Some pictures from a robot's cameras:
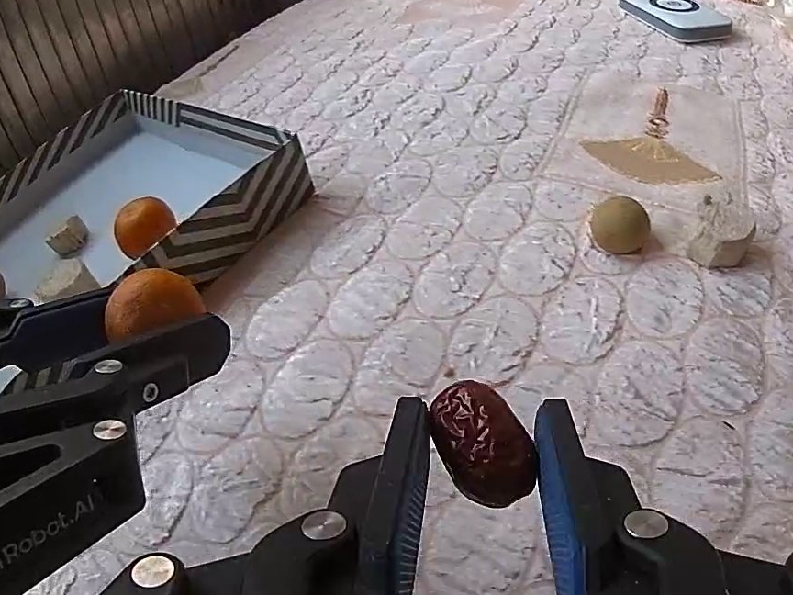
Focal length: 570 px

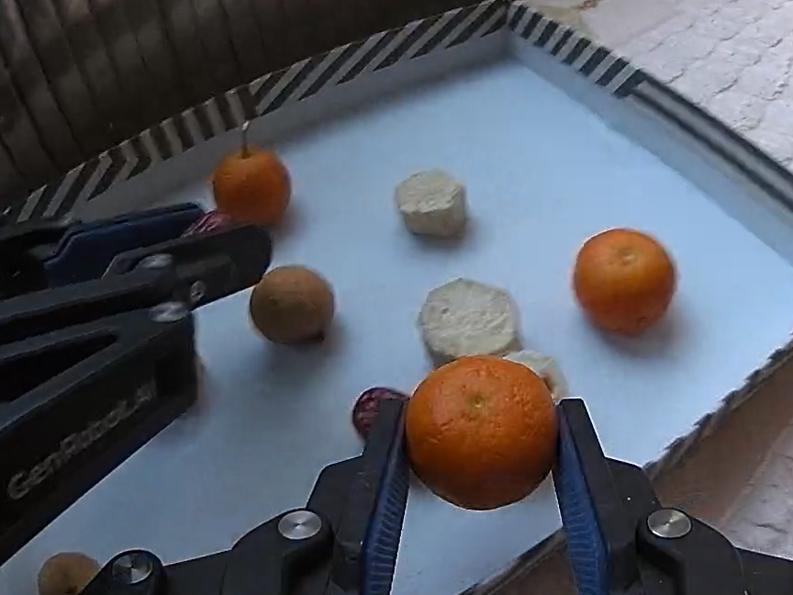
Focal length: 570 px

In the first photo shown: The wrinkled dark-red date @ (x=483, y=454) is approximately 18 mm in width.
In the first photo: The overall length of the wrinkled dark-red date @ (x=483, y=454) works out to 28 mm.
